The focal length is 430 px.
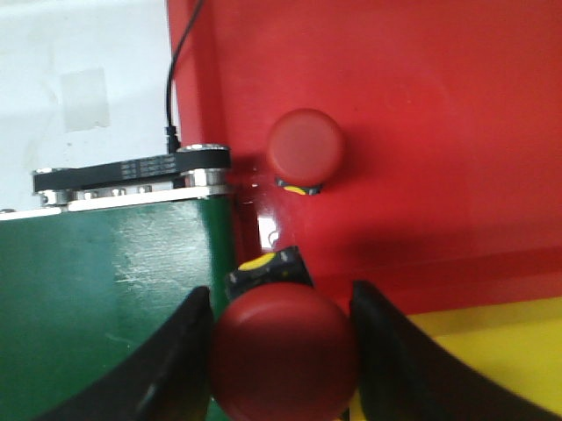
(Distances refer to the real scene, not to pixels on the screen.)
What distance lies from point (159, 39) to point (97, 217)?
0.140m

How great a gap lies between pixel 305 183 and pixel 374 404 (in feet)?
0.418

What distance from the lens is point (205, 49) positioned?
0.273 metres

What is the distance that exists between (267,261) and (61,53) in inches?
9.98

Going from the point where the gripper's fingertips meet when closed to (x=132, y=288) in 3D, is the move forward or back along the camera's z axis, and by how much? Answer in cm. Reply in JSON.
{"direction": "forward", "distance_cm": 9.7}

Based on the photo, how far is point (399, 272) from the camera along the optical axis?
0.880ft

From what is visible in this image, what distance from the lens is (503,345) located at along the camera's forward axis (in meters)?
0.269

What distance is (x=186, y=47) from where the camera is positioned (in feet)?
0.856

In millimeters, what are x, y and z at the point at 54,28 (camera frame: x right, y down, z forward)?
(-153, -117, 297)

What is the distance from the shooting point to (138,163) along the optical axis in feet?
0.734

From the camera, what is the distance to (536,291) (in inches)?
9.57

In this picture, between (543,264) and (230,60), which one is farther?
(230,60)

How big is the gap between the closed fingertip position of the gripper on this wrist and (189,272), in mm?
107

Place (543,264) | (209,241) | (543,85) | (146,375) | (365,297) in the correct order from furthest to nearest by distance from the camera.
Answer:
(543,85) > (543,264) > (209,241) > (365,297) > (146,375)

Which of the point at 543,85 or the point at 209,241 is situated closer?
the point at 209,241

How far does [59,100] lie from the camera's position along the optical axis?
29.3 centimetres

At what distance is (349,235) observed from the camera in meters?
0.278

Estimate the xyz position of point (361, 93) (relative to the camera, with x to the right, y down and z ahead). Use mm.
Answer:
(54, -69, 282)

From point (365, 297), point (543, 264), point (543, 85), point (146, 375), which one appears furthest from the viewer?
point (543, 85)

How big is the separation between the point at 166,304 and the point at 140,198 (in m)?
0.054

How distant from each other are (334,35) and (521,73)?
121 mm

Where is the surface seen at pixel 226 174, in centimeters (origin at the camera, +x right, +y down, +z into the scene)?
(-2.7, -1.3, 22.1)

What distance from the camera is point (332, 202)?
0.279 meters

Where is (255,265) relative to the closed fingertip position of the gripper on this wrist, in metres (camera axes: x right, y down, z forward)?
(-0.009, -0.013, 0.009)

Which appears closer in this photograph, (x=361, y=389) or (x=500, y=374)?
(x=361, y=389)

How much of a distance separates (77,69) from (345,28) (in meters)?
0.181

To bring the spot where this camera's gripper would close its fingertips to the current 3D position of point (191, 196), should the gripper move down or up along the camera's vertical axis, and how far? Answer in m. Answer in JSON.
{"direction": "up", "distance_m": 0.034}
